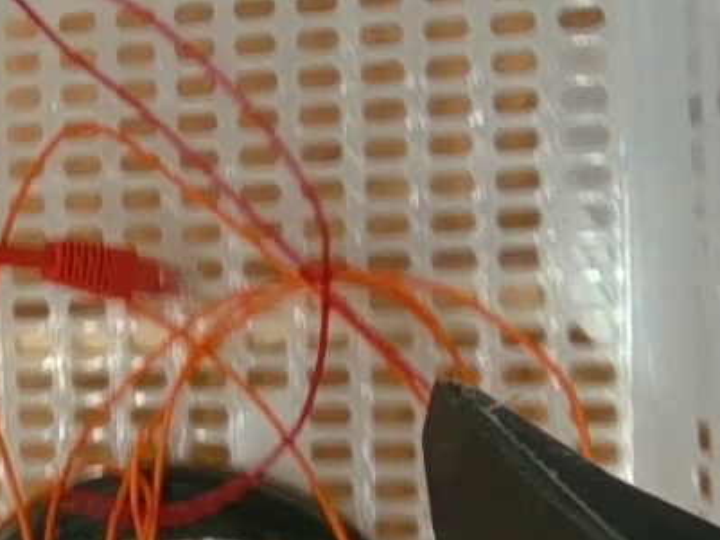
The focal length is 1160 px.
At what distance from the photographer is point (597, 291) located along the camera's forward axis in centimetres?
29.4

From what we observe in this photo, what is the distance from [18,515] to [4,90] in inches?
4.53

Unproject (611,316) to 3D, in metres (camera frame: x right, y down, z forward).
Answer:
(0.059, 0.011, 0.293)

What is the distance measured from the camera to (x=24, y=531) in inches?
11.54

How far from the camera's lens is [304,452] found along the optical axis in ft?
0.971

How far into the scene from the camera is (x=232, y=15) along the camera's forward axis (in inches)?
11.83

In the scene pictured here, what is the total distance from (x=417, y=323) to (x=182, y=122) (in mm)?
80

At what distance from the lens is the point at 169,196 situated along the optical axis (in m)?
0.302

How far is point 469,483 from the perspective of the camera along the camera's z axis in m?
0.130

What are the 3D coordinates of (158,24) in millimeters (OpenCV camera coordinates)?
(-54, -65, 302)

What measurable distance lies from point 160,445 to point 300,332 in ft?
0.151

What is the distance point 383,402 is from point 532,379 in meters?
0.037

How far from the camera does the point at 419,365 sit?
296 millimetres

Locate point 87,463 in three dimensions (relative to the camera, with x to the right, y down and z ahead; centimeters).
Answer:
(-7.3, 5.2, 30.0)

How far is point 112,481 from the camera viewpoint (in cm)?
29.5

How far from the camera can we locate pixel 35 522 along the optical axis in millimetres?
296
